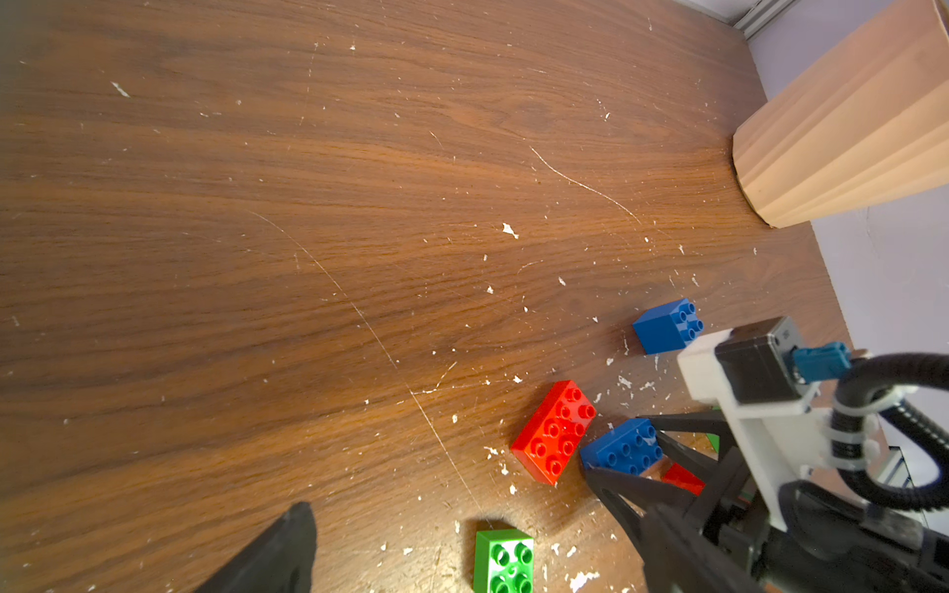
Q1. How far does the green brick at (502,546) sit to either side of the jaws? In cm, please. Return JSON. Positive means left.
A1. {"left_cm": -1.6}

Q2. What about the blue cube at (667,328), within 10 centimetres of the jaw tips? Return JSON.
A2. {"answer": false}

